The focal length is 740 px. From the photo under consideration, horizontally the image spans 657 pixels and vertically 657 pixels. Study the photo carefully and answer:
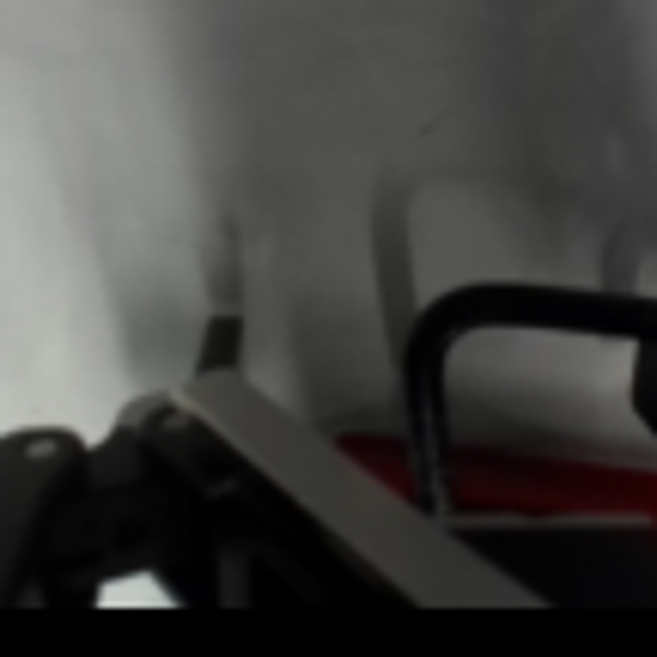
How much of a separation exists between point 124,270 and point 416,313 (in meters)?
0.07

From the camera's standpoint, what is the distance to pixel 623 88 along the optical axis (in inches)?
5.89

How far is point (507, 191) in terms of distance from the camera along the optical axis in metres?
0.16

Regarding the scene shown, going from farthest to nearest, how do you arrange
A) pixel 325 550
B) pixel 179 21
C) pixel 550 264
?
1. pixel 550 264
2. pixel 179 21
3. pixel 325 550

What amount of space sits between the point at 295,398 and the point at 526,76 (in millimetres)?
92

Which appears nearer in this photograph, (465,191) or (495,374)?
(465,191)

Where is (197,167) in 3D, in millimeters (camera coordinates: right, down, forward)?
(-29, -36, 158)

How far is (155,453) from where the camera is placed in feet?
0.35

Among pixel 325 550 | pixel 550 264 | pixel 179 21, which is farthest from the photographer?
pixel 550 264

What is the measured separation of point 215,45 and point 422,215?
0.190ft

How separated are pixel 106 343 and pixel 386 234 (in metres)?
0.07

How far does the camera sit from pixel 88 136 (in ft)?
0.51

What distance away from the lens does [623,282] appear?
17.0cm

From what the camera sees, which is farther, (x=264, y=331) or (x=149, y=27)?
(x=264, y=331)

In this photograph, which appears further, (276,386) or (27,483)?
(276,386)

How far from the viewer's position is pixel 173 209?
162 millimetres

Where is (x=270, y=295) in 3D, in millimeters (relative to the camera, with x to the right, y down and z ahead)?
(-14, -8, 172)

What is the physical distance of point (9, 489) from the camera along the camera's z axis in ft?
0.31

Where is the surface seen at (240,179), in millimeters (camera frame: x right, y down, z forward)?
(-20, -33, 159)

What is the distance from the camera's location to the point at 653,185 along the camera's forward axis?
0.523ft

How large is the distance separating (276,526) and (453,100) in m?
0.10

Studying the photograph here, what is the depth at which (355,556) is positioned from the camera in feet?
0.27

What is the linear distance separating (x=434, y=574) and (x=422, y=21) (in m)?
0.11
